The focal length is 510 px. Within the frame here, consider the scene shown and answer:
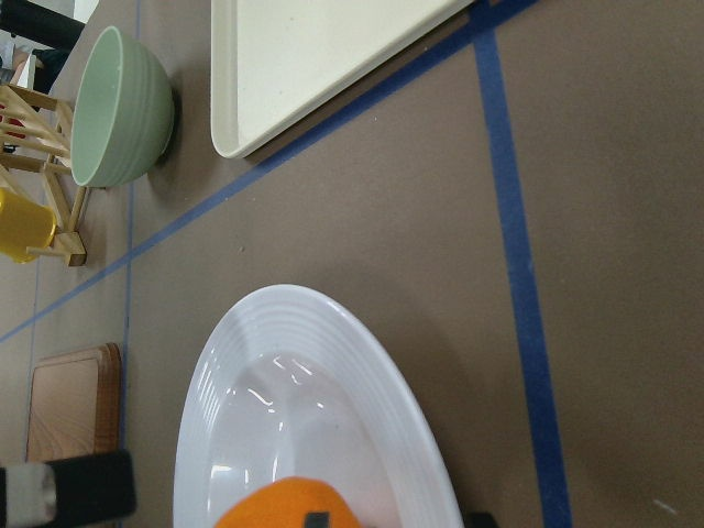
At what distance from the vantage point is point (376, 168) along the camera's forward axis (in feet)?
0.795

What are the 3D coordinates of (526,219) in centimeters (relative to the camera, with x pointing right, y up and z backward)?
(6.2, 1.5, -18.1)

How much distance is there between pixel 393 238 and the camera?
22.9 centimetres

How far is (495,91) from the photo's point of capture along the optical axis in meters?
0.197

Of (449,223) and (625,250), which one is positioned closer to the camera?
(625,250)

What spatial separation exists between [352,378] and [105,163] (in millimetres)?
305

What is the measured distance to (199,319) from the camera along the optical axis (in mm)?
363

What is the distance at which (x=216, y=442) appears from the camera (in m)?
0.263

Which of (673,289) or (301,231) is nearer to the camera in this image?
(673,289)

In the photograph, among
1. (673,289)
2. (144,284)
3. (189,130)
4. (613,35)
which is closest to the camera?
(673,289)

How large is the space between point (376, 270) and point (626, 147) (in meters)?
0.114

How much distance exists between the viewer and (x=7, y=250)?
1.865 feet

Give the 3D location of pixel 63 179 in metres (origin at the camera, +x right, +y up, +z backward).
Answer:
(-0.409, 0.117, -0.717)

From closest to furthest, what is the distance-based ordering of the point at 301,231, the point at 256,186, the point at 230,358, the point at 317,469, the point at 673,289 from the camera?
the point at 673,289, the point at 317,469, the point at 230,358, the point at 301,231, the point at 256,186

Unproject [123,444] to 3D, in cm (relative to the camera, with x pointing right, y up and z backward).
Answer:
(-20.0, -16.0, -44.3)

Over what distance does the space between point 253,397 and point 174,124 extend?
0.282 meters

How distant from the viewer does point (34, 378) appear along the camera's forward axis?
655mm

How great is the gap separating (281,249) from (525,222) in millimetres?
154

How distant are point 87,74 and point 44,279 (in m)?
0.396

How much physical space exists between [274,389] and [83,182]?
29.7 centimetres

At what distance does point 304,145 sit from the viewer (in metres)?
0.290

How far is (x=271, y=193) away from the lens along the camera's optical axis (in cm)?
31.0

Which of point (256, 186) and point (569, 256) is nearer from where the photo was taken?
point (569, 256)
